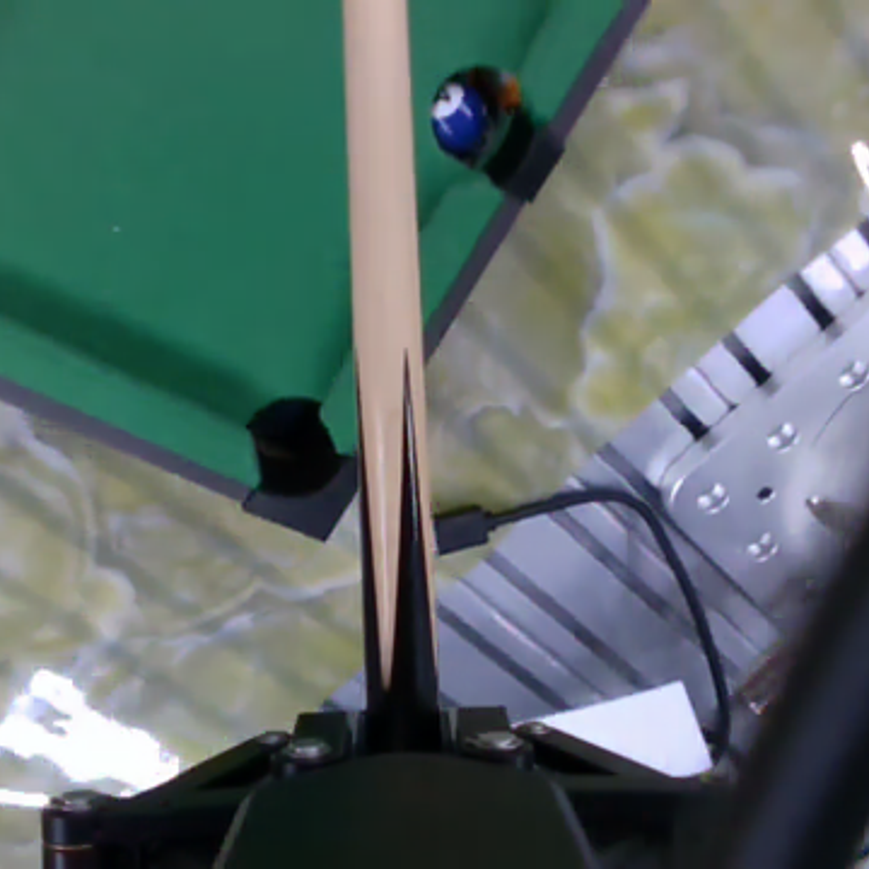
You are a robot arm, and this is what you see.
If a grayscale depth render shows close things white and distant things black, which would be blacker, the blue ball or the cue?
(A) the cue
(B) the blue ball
(B) the blue ball
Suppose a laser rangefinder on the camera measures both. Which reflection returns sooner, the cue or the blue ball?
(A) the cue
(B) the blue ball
(A) the cue
